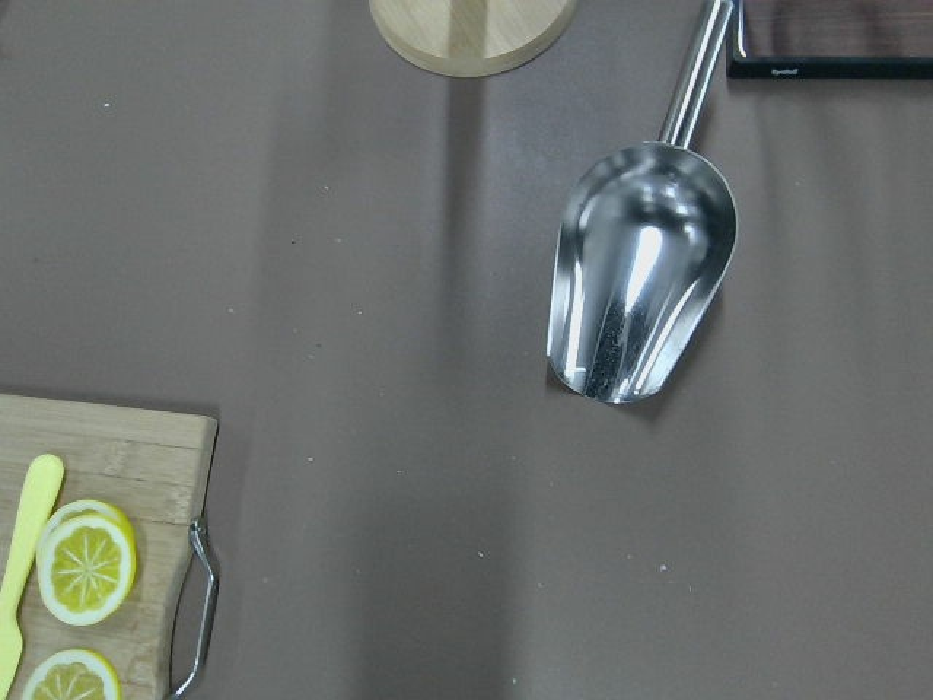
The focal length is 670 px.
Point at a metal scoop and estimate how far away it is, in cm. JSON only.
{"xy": [642, 292], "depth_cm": 38.8}
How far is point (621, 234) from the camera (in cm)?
39.3
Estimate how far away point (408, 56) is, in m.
0.47
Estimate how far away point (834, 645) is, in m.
0.36
